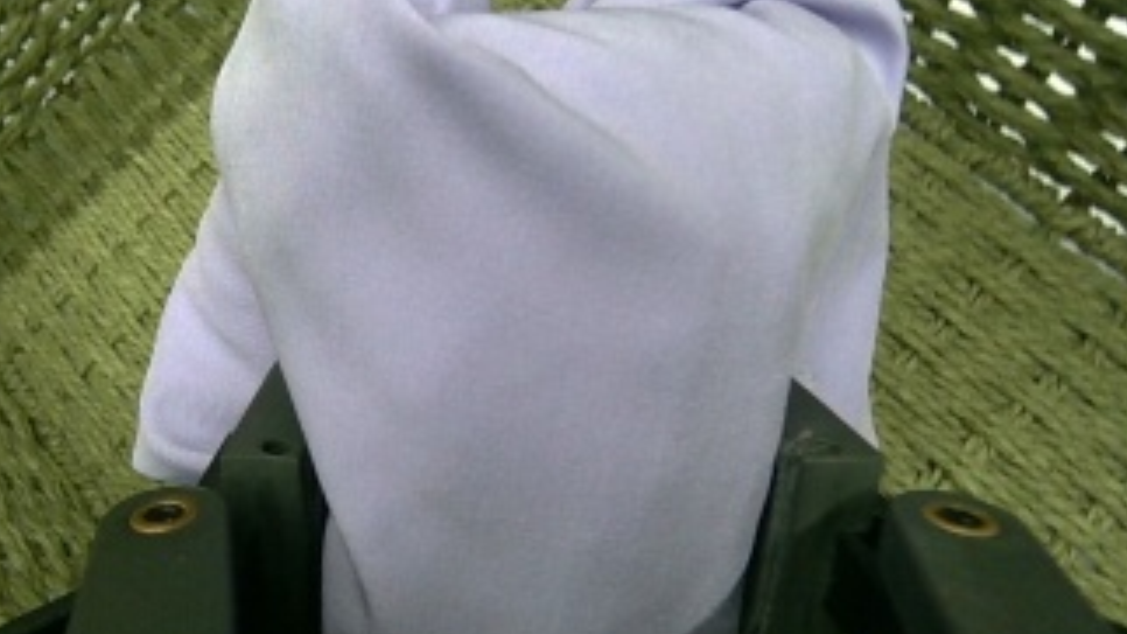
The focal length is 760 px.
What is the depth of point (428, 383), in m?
0.072
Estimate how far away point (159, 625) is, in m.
0.056
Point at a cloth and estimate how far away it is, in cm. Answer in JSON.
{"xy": [547, 225], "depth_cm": 6.9}
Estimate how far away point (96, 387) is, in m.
0.247
